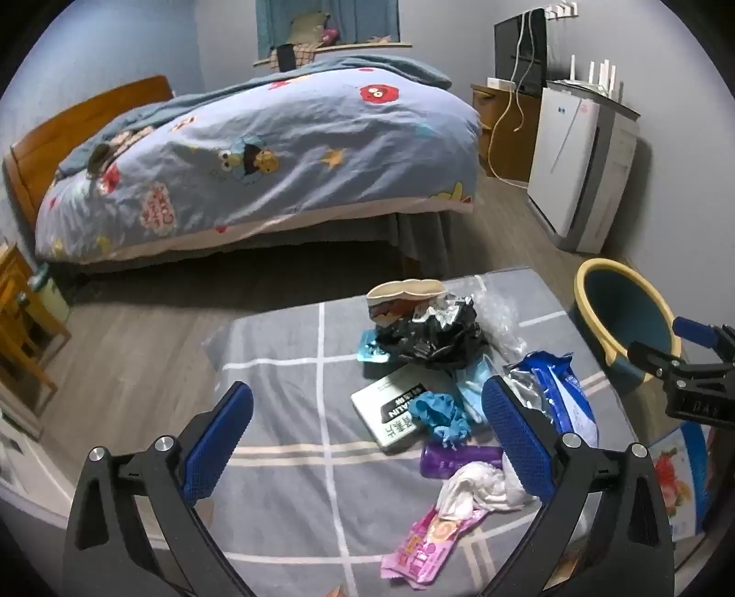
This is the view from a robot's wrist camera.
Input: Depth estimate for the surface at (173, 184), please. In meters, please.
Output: 0.559
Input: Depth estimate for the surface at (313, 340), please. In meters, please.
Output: 0.372
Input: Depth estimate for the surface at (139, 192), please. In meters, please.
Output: 0.570
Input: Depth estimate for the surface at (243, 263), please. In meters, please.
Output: 0.879
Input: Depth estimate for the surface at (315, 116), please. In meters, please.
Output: 0.471
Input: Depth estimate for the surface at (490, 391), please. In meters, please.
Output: 0.102
